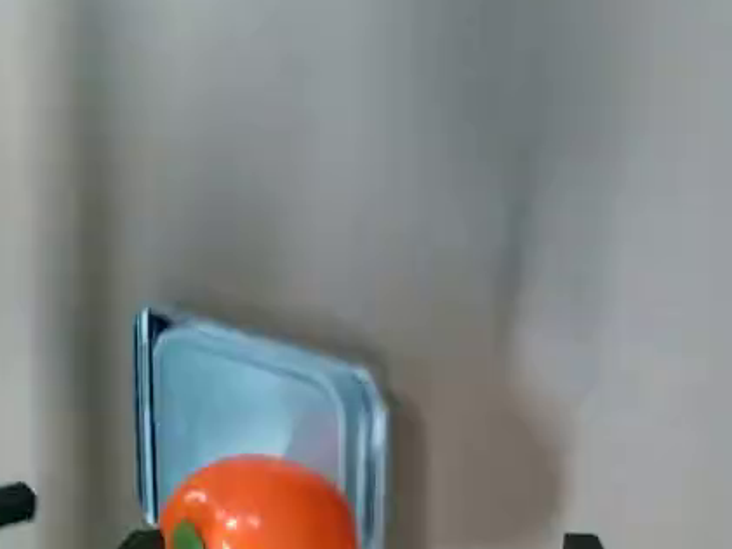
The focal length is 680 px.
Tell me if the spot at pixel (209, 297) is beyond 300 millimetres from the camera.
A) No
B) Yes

B) Yes

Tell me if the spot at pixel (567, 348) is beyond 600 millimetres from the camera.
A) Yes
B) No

B) No

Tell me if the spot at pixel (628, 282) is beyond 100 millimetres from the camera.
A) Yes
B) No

A) Yes

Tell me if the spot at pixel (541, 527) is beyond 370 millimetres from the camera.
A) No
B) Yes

A) No

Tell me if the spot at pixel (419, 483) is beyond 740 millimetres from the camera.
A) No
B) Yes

A) No

